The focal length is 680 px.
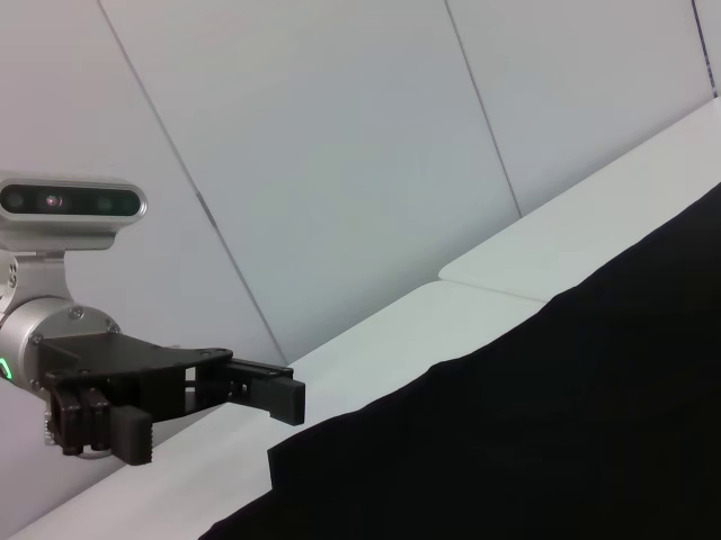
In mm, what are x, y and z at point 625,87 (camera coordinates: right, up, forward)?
(368, 264, 978)

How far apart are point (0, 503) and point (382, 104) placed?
0.617 meters

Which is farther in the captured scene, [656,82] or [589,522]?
[656,82]

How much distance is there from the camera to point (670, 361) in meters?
0.491

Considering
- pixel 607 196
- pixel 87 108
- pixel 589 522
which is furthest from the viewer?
pixel 607 196

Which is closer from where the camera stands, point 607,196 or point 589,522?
point 589,522

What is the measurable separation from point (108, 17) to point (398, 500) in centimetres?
56.5

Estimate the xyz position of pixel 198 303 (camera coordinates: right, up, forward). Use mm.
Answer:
(-199, -36, 807)

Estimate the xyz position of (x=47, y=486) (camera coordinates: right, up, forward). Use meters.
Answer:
(-0.343, -0.231, 0.741)

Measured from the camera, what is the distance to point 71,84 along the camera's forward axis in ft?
2.339

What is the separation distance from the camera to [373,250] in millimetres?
878

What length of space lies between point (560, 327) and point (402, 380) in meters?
0.153

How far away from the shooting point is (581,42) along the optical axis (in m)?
0.935

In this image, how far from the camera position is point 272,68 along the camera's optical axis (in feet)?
2.583

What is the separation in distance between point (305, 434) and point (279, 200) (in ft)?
1.035

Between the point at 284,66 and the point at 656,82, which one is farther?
the point at 656,82

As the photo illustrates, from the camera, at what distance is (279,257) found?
0.834 meters

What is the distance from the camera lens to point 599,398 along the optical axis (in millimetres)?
487

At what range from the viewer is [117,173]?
2.444ft

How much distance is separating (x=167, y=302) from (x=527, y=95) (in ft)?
1.770

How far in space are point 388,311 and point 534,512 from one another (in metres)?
0.432

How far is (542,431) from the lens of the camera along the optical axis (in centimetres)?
48.1

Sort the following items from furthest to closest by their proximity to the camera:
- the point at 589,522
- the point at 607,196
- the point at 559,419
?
the point at 607,196, the point at 559,419, the point at 589,522
